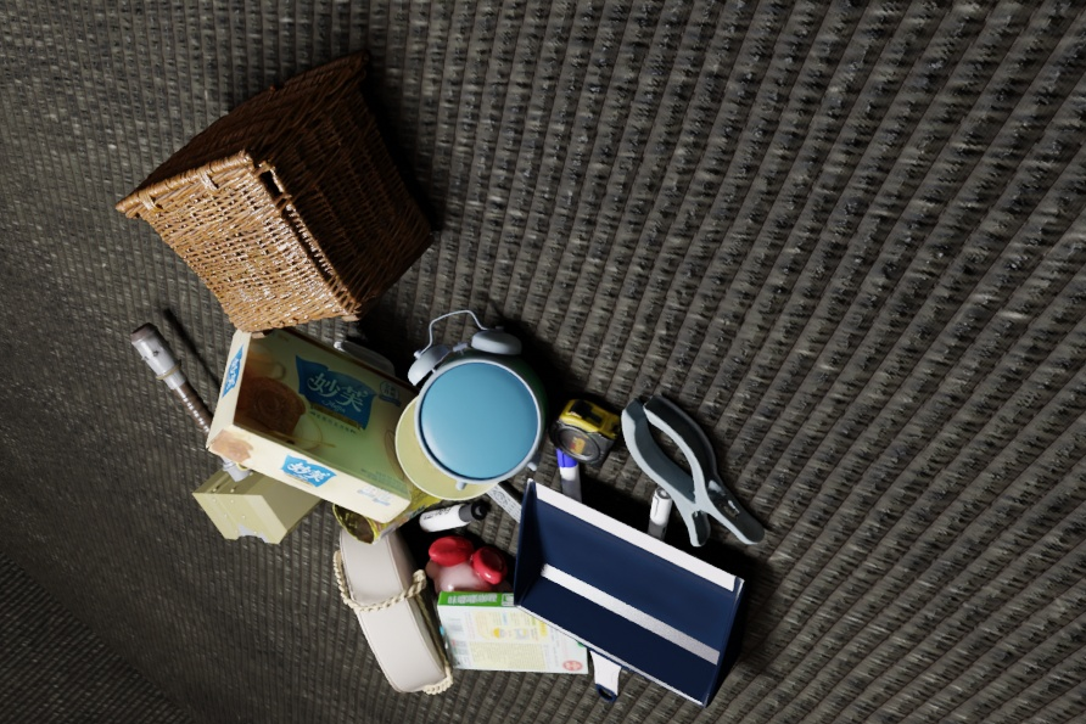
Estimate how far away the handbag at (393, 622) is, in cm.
139.3
